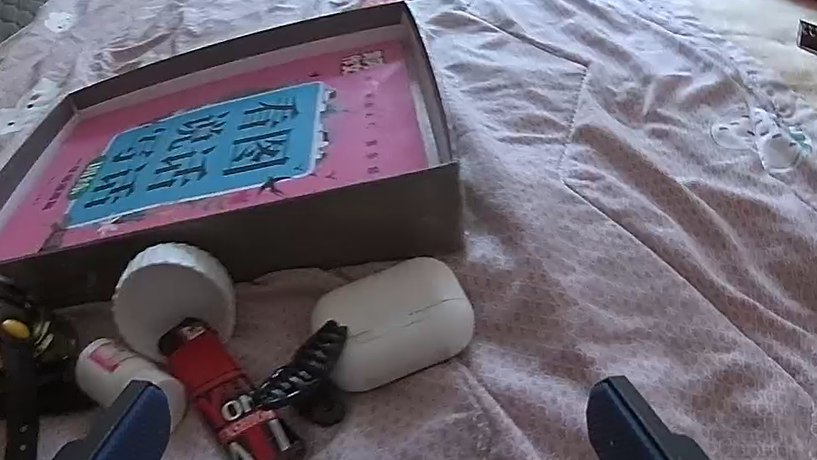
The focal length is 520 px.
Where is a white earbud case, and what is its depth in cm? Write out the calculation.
Pixel: (395, 334)
Endpoints: (345, 342), (466, 294)
Span in the image = √((466 - 345)² + (342 - 294)²) = 130 px
Real span ≈ 4.6 cm
Depth = focal length × real span / span in the image = 520 × 4.6 / 130 = 18.4 cm
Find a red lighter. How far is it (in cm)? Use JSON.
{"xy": [232, 409], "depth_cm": 16.9}
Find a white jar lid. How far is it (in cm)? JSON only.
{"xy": [173, 296], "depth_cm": 19.0}
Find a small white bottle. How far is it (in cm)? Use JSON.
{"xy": [110, 366], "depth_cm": 17.5}
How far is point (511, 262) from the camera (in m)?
0.201
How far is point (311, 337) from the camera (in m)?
0.177
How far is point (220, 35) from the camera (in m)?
0.478
